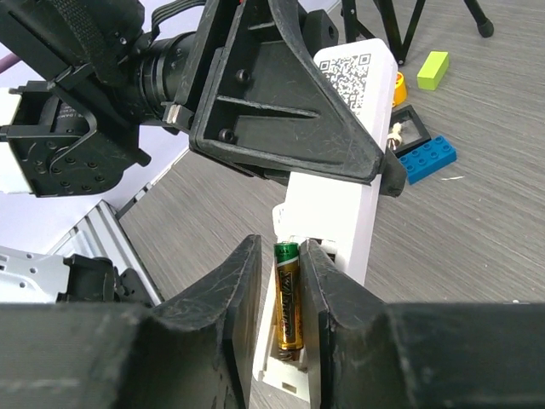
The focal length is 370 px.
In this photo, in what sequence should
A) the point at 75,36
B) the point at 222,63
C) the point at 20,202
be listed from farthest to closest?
the point at 20,202, the point at 75,36, the point at 222,63

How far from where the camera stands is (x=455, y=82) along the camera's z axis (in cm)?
50.2

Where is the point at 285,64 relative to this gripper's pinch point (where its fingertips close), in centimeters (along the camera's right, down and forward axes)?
(0.3, -8.2, 1.9)

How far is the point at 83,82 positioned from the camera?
238 mm

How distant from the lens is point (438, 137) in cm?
44.4

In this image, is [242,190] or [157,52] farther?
[242,190]

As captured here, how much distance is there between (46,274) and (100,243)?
0.29 meters

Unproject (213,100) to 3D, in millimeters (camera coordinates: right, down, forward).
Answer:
(-26, -47, 167)

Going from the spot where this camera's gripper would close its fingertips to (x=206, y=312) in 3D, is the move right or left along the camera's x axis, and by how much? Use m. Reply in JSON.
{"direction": "left", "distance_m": 0.017}

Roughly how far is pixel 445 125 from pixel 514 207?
5.69 inches

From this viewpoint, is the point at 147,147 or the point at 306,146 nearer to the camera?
the point at 306,146

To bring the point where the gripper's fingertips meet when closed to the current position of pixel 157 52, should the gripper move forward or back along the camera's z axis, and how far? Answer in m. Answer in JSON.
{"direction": "forward", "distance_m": 0.071}

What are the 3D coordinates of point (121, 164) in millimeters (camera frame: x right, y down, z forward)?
(-104, -28, 258)

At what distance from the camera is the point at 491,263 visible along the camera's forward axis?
1.194ft

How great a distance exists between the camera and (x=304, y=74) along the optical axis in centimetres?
16.1

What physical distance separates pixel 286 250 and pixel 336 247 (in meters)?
0.02

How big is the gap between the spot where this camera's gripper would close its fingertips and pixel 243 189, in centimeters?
43.8

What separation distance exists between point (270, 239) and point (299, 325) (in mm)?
371

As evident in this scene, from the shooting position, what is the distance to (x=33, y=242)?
722 millimetres

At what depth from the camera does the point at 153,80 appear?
0.22 meters

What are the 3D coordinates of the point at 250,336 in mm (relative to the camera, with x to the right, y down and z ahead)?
(-7, 43, 119)

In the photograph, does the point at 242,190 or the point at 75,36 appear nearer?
the point at 75,36

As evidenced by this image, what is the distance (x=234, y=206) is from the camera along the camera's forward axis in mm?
573

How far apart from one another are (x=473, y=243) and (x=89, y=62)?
0.38 metres

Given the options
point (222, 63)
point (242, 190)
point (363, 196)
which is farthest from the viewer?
point (242, 190)

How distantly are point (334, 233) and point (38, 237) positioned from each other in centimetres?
74.9

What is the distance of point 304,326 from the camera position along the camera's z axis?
0.14m
